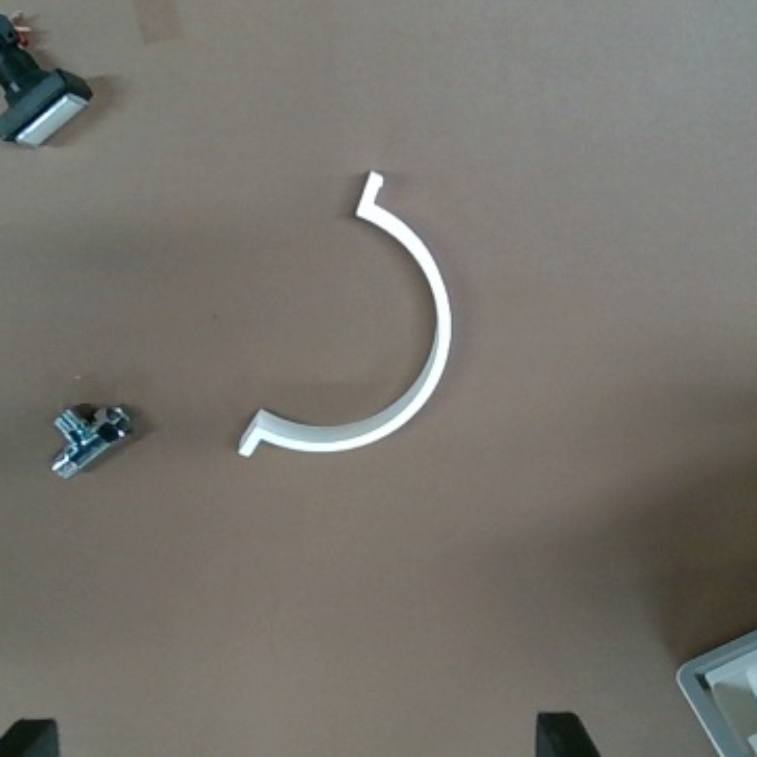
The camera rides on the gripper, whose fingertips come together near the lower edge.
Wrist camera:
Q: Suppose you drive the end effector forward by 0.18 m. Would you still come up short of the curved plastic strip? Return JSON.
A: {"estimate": true}
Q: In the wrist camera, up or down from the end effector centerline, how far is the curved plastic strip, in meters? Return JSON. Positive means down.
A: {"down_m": -0.026}
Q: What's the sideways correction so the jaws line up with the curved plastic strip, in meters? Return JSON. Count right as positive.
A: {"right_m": -0.029}
